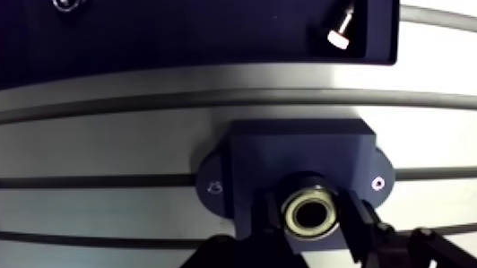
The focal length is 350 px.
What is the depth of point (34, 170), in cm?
20.3
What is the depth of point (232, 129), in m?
0.176
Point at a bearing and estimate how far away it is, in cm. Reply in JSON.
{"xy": [311, 214], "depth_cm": 17.8}
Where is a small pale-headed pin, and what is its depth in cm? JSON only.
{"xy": [342, 28], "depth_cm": 14.8}
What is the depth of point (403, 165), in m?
0.202
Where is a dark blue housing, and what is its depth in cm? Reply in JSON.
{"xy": [293, 156], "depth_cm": 17.3}
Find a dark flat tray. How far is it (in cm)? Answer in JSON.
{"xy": [186, 36], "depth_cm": 16.2}
